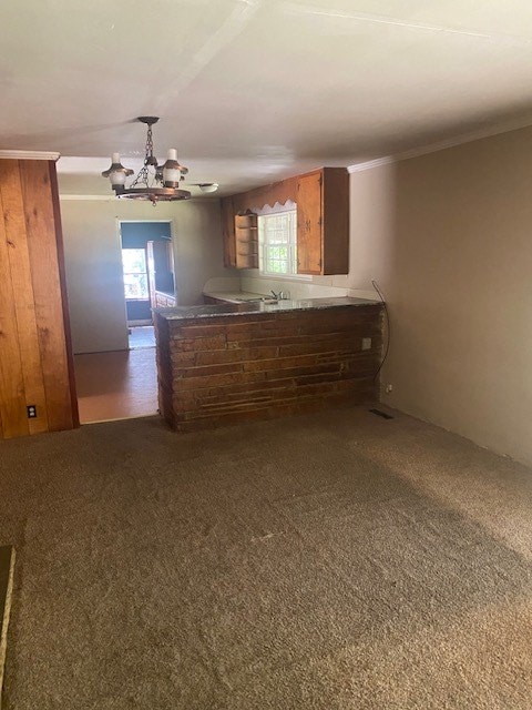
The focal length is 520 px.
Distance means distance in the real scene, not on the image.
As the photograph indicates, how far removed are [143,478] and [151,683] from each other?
173 cm

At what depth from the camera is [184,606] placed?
216cm

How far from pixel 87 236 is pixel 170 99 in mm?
5118

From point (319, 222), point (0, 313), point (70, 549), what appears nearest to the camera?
point (70, 549)

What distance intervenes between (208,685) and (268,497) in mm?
1397

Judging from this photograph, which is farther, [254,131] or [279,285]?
[279,285]

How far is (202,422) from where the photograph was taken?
4.36 metres

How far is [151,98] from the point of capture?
8.56ft

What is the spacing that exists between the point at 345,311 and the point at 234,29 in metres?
3.13

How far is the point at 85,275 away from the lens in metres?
7.40

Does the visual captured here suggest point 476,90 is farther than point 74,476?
No

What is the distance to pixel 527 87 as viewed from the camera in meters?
2.56

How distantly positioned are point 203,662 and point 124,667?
0.28 m

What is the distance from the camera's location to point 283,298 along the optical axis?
656 centimetres

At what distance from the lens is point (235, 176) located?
571 cm

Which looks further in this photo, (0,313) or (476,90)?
(0,313)

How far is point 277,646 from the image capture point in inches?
75.7

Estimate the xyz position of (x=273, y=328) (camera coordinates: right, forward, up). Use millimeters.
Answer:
(63, 4508, 227)

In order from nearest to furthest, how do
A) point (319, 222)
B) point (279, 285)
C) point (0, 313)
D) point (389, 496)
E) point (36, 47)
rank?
point (36, 47) < point (389, 496) < point (0, 313) < point (319, 222) < point (279, 285)

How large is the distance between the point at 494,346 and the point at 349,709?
268 cm

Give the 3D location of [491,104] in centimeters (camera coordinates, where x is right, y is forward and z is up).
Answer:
(126, 288, 139)

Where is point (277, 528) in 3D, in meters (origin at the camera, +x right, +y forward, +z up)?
(0.06, 2.75, -0.92)

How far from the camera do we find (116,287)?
24.7 feet
